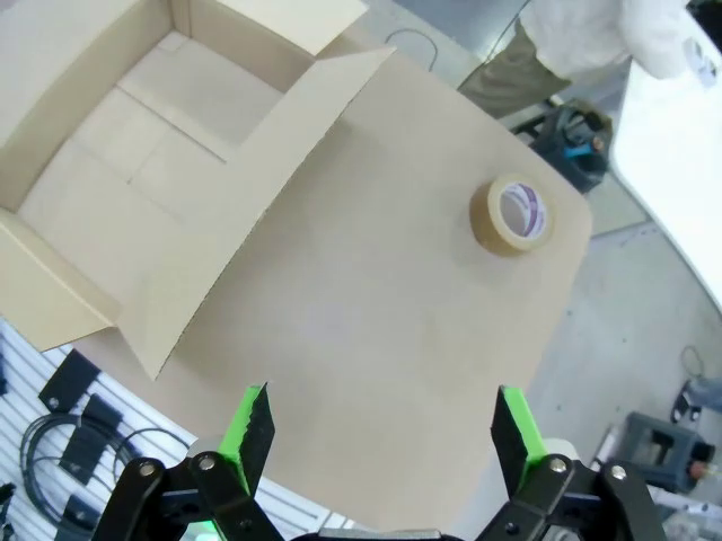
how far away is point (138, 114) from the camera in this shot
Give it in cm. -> 45.3 cm
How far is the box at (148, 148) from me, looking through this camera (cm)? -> 45.3 cm
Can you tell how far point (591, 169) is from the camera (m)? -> 1.247 m
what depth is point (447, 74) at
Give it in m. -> 1.621 m
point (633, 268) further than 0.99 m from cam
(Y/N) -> Y
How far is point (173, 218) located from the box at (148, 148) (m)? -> 0.103 m
